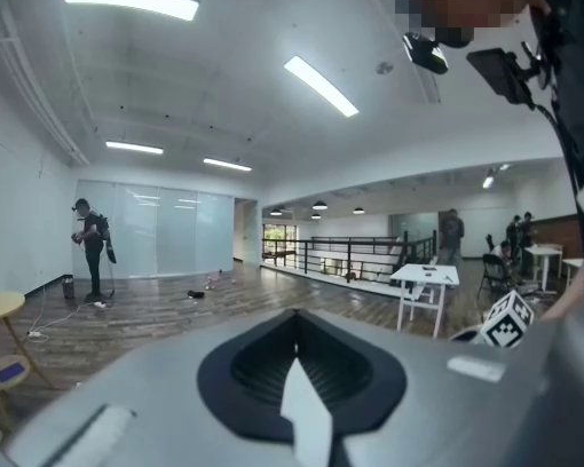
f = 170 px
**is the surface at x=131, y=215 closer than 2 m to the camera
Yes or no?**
no

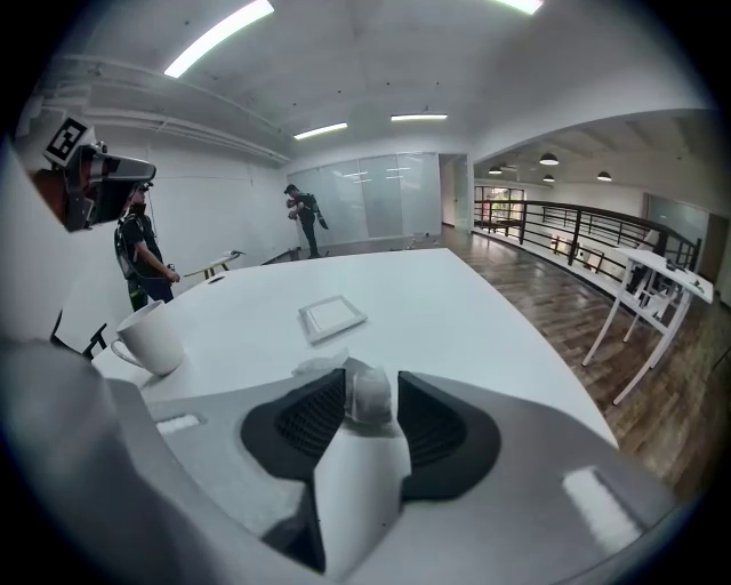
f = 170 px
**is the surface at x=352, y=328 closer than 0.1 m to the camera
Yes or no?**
no

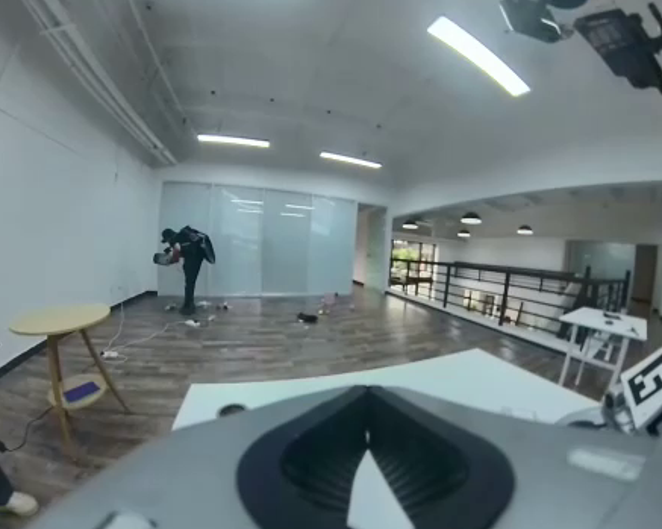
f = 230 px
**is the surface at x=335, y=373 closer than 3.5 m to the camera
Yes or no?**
yes

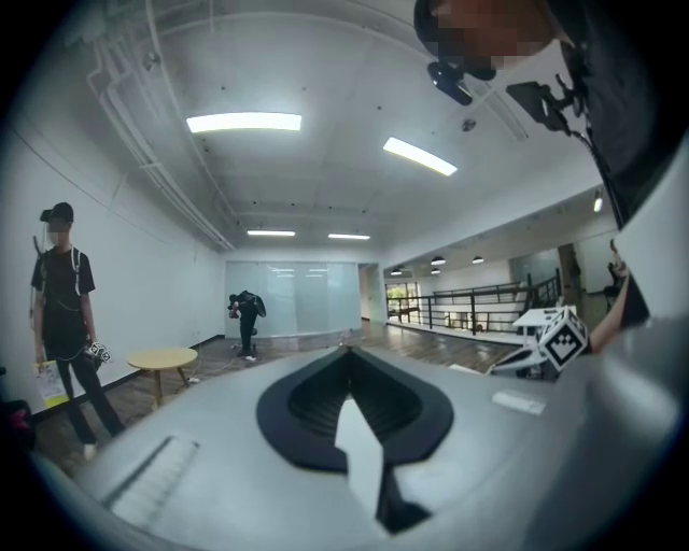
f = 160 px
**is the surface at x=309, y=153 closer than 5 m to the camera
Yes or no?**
yes

